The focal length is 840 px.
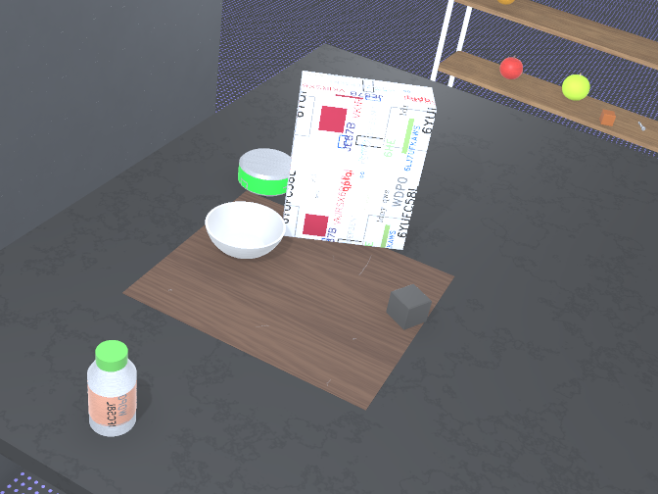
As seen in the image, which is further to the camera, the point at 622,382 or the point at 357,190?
the point at 357,190

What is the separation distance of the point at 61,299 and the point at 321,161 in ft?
1.19

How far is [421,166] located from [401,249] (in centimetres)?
13.5

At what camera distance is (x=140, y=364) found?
0.92 m

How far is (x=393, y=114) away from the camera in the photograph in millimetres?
1032

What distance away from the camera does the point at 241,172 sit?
121.2 centimetres

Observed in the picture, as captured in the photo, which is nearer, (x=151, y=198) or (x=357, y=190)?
(x=357, y=190)

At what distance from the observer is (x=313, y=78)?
1.05 meters

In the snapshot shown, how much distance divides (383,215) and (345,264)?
3.29 inches

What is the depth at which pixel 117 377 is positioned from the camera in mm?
793

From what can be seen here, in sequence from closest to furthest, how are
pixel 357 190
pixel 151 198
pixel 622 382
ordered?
1. pixel 622 382
2. pixel 357 190
3. pixel 151 198

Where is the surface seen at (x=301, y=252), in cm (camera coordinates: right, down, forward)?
(-3.7, 0.7, 112.0)

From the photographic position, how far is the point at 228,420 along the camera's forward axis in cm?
87.0

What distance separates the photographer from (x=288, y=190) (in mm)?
1099

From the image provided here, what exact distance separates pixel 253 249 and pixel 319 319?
123 millimetres

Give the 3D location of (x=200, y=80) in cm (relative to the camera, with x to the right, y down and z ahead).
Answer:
(-27.9, -36.0, 181.1)

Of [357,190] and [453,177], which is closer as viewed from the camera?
[357,190]

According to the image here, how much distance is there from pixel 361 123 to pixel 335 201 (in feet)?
0.40

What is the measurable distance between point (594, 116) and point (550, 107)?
0.431 ft

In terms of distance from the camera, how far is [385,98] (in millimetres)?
1032

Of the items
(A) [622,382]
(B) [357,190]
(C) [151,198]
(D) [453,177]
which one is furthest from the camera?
(D) [453,177]

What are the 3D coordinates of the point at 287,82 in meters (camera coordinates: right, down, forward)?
(-0.076, -0.299, 1.523)

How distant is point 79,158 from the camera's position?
1533 millimetres
